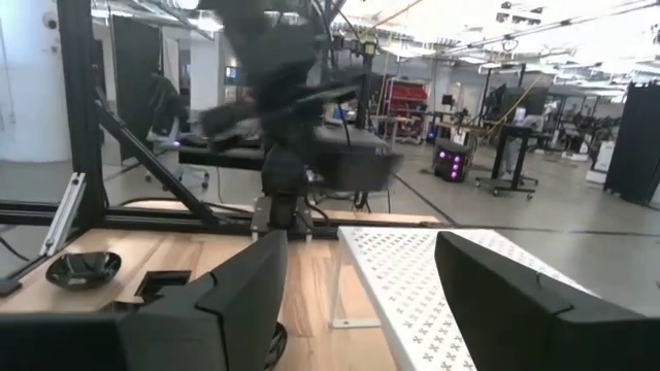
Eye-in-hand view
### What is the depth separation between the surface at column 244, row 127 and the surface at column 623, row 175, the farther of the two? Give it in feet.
14.5 ft.

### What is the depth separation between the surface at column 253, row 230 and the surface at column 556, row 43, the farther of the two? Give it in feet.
13.8 ft.

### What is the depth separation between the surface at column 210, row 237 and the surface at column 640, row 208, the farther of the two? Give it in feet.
13.2 ft.

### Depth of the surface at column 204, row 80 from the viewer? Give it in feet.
13.7 ft.

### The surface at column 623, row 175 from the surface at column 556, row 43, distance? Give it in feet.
7.0 ft.

